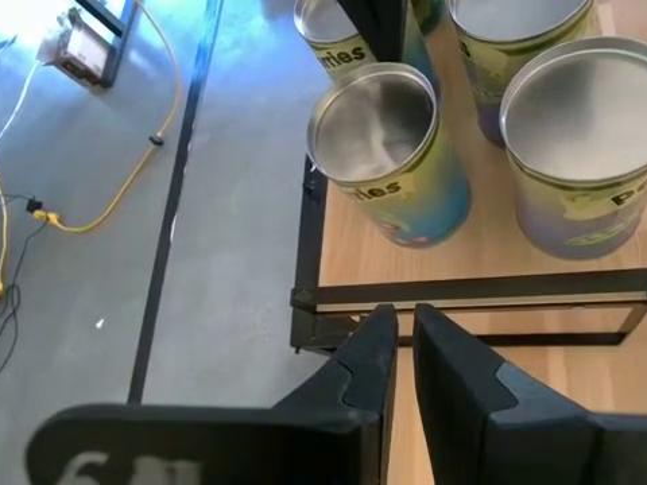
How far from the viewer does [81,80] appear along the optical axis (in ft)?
8.64

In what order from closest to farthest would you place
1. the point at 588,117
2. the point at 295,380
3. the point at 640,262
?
1. the point at 588,117
2. the point at 640,262
3. the point at 295,380

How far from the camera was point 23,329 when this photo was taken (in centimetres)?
207.3

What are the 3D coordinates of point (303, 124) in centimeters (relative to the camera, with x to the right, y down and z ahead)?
(-7.4, -46.8, 175.2)

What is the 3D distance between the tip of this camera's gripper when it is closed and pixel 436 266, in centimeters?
17.1

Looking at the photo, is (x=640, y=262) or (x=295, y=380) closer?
(x=640, y=262)

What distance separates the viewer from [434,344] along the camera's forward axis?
0.08m

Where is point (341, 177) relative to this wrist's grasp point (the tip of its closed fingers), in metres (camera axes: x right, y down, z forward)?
(-0.011, -0.052, 0.104)

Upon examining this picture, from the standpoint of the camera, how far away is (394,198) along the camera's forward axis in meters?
0.22

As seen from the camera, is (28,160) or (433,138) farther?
(28,160)

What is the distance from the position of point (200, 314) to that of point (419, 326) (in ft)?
5.35

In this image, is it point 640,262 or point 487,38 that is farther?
point 640,262

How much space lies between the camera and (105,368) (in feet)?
5.76

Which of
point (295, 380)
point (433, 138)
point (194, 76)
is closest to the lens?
point (433, 138)

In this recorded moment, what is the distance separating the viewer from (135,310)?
1.80 meters

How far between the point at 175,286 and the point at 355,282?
1577 mm

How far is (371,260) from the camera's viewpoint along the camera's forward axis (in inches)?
11.45

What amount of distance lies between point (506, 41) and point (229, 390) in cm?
144.8

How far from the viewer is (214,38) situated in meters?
2.25

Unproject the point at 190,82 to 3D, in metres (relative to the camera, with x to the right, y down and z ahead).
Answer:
(-0.644, -0.782, 2.202)

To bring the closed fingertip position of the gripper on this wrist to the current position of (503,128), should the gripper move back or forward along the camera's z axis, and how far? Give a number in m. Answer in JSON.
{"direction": "forward", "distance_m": 0.074}

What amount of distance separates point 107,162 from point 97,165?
0.210ft

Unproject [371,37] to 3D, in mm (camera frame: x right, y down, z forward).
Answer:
(24, -101, 213)

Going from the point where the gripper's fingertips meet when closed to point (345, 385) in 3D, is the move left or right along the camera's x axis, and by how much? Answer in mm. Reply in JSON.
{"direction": "left", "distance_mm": 17}

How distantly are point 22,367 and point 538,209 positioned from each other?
7.661 ft

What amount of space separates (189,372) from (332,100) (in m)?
1.51

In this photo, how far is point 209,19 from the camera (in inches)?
91.92
